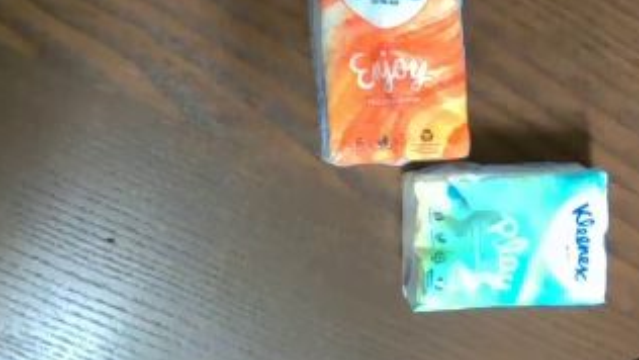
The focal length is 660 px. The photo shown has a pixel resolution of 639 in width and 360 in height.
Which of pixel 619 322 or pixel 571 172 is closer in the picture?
pixel 571 172

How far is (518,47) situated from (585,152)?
2.05 inches

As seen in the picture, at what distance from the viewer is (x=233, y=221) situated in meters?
0.26

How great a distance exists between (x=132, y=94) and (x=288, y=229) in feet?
0.27

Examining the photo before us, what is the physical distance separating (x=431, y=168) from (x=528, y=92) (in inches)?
2.29

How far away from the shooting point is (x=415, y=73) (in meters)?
0.23

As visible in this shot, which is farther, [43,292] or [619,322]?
[619,322]

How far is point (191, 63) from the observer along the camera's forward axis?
25.0 cm

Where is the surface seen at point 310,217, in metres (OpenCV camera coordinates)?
(-0.004, 0.015, 0.264)

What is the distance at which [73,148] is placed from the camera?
0.25 meters

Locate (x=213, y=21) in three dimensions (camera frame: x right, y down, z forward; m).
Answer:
(-0.041, -0.061, 0.250)

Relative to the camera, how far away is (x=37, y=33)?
0.792 ft

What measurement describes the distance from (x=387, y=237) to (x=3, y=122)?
157 mm

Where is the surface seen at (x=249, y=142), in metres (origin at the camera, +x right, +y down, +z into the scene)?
(-0.028, -0.015, 0.257)

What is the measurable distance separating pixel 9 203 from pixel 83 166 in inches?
1.26

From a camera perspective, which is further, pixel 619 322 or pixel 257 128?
pixel 619 322

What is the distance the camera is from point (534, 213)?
24.2 cm

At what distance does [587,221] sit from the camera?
24.6 centimetres

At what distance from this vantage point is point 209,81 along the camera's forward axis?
0.25 metres

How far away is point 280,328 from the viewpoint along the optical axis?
268 millimetres

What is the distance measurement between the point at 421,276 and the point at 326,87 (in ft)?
0.25
